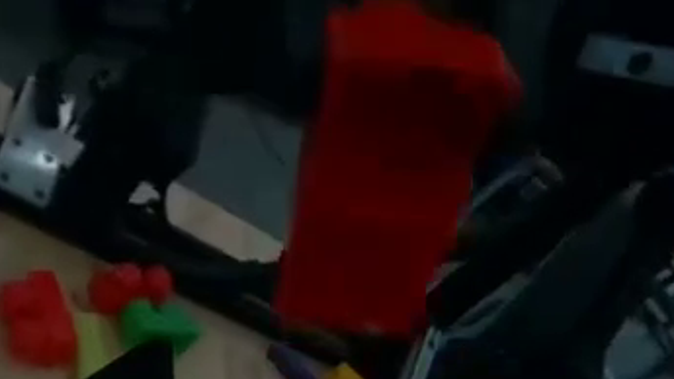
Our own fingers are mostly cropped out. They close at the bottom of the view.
Please say whether the chunky red block located at (118,284) lies to the right of the robot's hand.
no
Report the distance the chunky red block located at (118,284) lies ahead of the fingertips along the gripper's heading. Give it in cm.
Roughly 37.9 centimeters.
